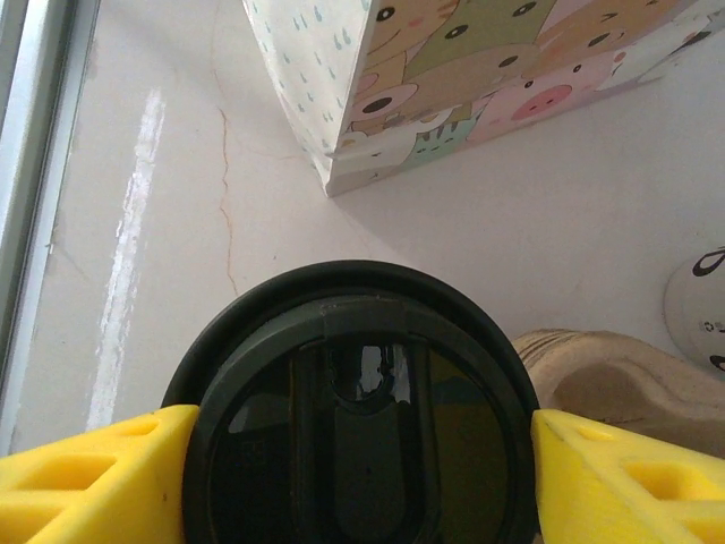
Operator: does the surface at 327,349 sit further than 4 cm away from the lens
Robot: Yes
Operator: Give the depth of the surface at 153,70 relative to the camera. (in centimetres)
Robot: 21.1 cm from the camera.
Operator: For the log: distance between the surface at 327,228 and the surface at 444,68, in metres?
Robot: About 0.106 m, straight-line.
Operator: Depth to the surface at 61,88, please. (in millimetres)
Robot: Somewhere near 204 mm.
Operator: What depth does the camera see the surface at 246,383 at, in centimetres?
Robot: Depth: 8.5 cm.
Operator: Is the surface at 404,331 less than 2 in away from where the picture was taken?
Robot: No
